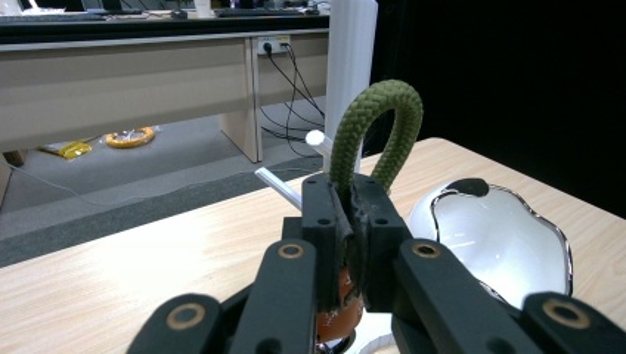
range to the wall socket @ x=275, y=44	1.516 metres
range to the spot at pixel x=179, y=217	0.413 metres
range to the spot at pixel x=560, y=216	0.442 metres
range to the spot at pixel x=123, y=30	0.840 metres
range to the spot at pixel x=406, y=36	1.237 metres
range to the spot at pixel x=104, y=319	0.288 metres
